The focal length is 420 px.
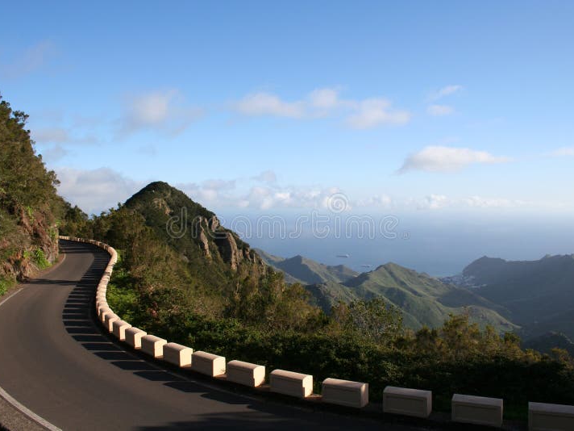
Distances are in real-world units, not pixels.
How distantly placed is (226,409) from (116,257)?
2459 centimetres

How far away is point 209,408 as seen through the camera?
7428 mm

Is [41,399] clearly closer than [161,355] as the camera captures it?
Yes

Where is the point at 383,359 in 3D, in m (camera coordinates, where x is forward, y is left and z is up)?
(9.67, -2.23, -3.34)

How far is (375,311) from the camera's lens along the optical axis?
24239 mm

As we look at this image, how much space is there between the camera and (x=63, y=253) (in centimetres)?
3419

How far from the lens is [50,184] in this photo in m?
29.1

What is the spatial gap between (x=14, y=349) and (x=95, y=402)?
5.01 m

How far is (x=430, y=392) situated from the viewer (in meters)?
6.93

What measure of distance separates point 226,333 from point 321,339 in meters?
2.71

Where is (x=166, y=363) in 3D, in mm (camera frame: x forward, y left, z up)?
(9802, 2828, -3473)

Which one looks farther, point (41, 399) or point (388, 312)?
point (388, 312)

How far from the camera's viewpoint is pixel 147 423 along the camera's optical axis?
6.83 metres

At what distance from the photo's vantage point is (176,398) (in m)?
7.89

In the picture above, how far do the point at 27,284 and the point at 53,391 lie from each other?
15.6 meters

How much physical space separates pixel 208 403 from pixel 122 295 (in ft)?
40.8

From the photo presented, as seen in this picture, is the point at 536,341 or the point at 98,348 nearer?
the point at 98,348

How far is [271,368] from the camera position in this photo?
10.0 metres

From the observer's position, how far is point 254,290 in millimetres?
20768

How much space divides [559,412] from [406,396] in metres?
2.17

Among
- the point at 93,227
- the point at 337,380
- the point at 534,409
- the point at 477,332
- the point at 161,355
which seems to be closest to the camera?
the point at 534,409

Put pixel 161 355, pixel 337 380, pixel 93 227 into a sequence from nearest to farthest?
pixel 337 380 < pixel 161 355 < pixel 93 227

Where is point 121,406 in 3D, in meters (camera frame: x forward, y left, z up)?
(7.52, 2.98, -3.44)
